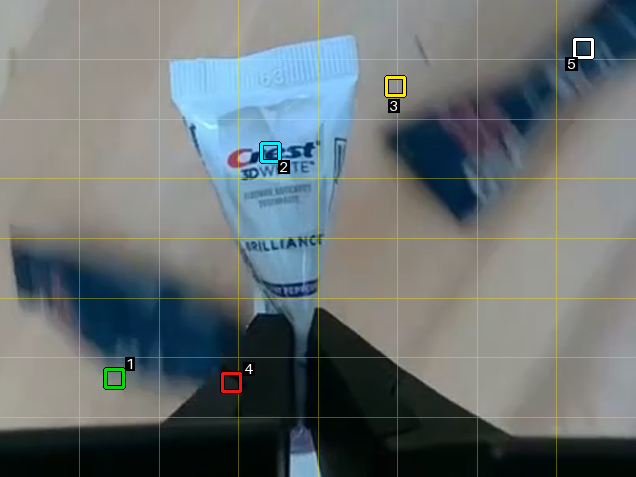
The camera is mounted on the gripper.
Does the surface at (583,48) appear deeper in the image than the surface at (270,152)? Yes
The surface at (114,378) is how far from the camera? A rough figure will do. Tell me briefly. 8 inches, roughly.
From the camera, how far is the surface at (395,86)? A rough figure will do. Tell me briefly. I'd say 8 inches.
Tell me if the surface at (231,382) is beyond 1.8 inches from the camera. Yes
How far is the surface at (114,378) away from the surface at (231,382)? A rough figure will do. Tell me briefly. 6 inches
